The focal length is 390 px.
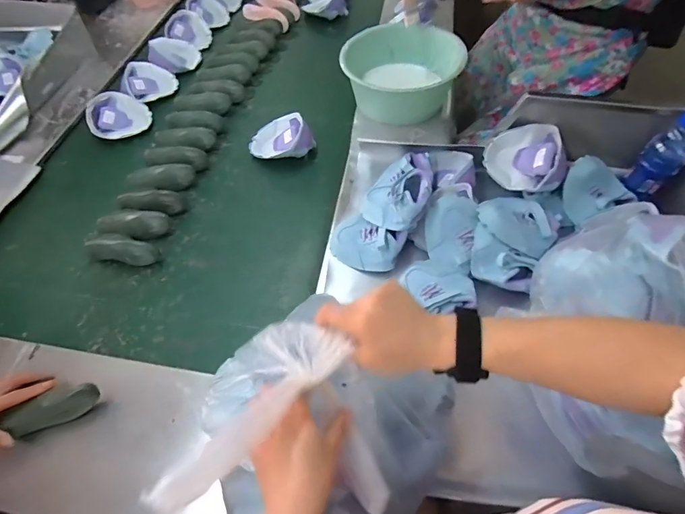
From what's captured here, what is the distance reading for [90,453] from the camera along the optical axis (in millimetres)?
627

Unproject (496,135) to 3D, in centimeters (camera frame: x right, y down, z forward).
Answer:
(31.7, -24.9, 80.5)

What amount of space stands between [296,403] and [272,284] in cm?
47.3

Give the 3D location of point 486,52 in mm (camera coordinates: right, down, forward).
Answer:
(433, -615, 1176)

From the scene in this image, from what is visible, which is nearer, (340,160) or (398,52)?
(340,160)

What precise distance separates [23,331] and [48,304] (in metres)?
0.07

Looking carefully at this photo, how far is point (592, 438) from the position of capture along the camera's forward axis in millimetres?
460

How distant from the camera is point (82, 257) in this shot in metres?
0.88

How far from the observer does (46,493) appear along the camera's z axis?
60.3 cm

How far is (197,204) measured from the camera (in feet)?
3.05

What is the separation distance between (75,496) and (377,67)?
3.921 feet

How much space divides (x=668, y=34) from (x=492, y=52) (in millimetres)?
424

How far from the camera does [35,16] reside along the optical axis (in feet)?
4.00

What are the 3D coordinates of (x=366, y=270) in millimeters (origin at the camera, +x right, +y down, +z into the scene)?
(47, 26, 764)

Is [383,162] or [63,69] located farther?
[63,69]

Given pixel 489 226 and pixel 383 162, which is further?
pixel 383 162

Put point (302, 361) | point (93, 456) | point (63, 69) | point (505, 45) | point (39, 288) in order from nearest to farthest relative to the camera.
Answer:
point (302, 361) < point (93, 456) < point (39, 288) < point (505, 45) < point (63, 69)

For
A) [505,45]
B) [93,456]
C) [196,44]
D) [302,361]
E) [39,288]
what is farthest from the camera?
[196,44]

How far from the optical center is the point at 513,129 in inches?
31.90

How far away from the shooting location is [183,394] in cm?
66.4

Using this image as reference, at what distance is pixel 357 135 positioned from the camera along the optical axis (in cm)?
101.8

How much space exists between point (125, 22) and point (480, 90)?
1281 millimetres

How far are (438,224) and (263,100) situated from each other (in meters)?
0.71
